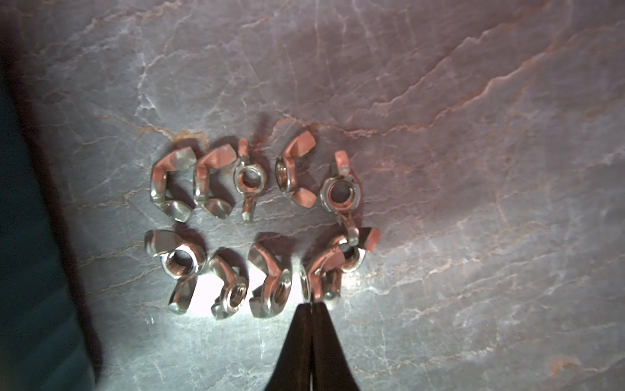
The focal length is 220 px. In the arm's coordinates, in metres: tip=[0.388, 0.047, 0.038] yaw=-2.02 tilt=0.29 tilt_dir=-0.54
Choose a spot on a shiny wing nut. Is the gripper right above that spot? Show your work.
Shiny wing nut: pixel (265, 304)
Spot straight below the gripper: (309, 295)
Offset right in the picture ≈ -0.020 m
Offset up in the picture ≈ -0.002 m
Picture right, in the arm's axes = (cos(yaw), sin(yaw)) = (cos(-2.02), sin(-2.02)) = (-0.434, -0.901)
Picture up, in the arm's axes = (-sin(yaw), cos(yaw)) = (0.901, -0.434)
Move = offset right × picture right + offset up × picture up = -0.020 × (-0.434, -0.901) + (-0.002) × (0.901, -0.434) = (0.007, 0.019) m
Target = tip + move = (0.388, 0.047) + (0.007, 0.019) = (0.395, 0.066) m
Length of the move = √(0.007² + 0.019²) = 0.02025 m
Lined up (within 0.02 m)? 0.02025 ≥ 0.02, so no
